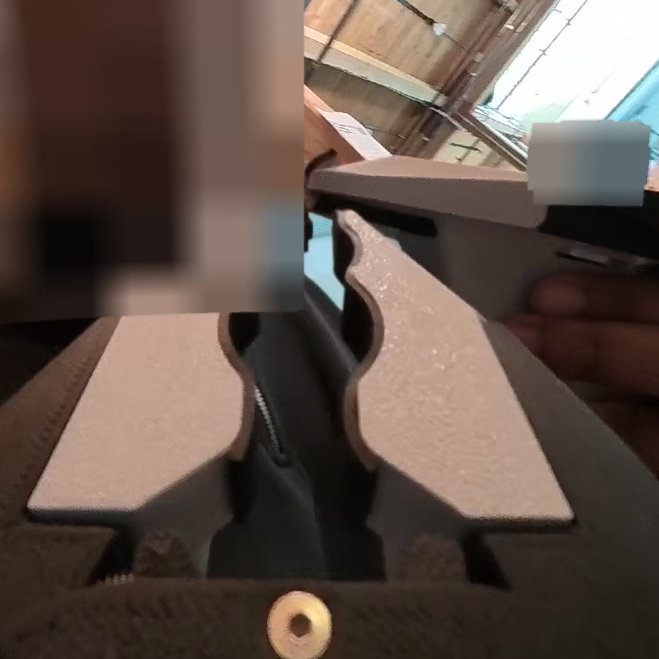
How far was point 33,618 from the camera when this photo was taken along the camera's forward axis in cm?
5.4

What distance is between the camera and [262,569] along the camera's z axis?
0.23 m

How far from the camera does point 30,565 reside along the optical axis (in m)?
0.06

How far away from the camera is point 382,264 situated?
0.354 feet

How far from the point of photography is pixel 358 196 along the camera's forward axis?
0.15 m

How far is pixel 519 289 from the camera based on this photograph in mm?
156

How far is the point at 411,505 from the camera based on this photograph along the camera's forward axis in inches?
2.85
